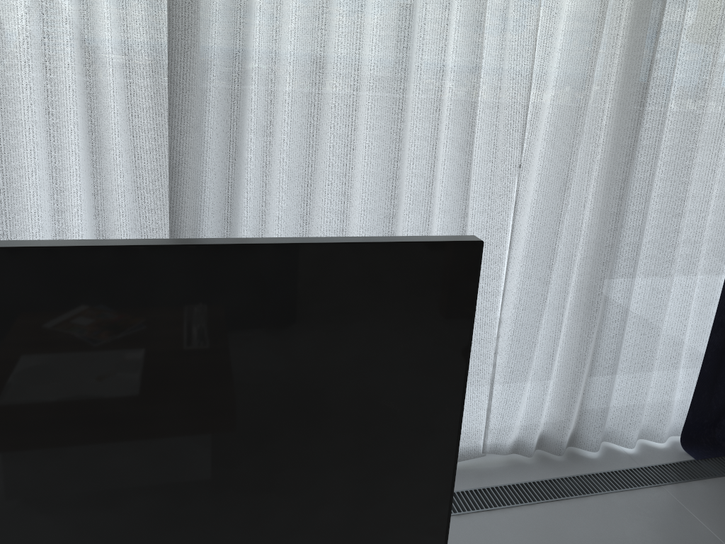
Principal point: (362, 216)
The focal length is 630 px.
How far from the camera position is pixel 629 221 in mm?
2256

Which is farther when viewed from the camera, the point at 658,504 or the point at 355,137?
the point at 658,504

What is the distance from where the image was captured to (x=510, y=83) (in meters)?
1.99

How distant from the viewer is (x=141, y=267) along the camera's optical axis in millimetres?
496

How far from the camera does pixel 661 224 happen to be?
2.29 meters

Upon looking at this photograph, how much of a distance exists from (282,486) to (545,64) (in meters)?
1.71

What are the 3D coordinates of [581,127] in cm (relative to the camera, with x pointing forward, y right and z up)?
(202, 71, 29)

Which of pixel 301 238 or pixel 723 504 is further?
pixel 723 504

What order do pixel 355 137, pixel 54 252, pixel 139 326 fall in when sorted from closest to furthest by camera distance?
pixel 54 252, pixel 139 326, pixel 355 137

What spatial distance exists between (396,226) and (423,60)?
518mm

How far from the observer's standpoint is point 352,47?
181 centimetres

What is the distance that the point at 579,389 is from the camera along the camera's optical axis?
2343mm

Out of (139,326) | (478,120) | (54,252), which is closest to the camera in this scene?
(54,252)

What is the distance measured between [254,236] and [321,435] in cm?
135

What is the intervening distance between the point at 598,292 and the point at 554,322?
191 millimetres

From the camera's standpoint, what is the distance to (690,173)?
7.24 ft

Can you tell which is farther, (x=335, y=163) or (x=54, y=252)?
(x=335, y=163)

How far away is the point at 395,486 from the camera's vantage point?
0.62 meters

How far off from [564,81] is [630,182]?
1.53ft

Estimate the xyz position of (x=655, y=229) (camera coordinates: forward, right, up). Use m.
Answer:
(2.31, 1.08, -0.05)

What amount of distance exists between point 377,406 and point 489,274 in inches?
63.3

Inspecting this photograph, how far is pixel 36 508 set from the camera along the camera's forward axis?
524 mm

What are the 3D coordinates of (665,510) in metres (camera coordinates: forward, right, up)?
(2.17, 1.05, -1.02)
